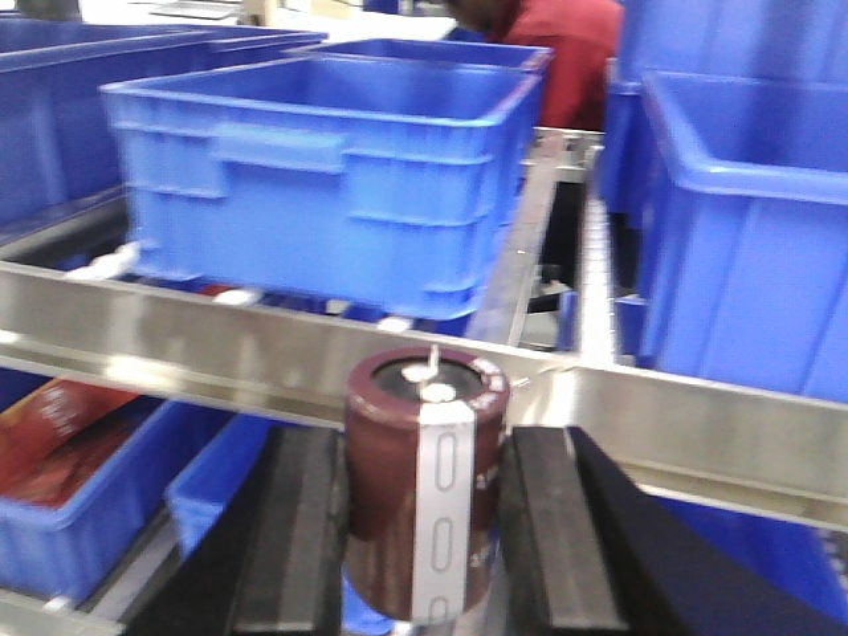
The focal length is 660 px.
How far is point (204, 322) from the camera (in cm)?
54.9
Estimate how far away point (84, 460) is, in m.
1.030
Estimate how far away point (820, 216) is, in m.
0.399
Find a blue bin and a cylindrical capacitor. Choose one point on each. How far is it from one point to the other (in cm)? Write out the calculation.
Blue bin: pixel (354, 179), depth ~ 50.8 cm
Cylindrical capacitor: pixel (425, 407), depth ~ 10.2 cm
Offset in the image plane ~ 12.1 cm
Depth offset = 50.8 - 10.2 = 40.6 cm
Straight-line distance = sqrt(offset in the image plane**2 + depth offset**2) = sqrt(12.1**2 + 40.6**2) = 42.4 cm
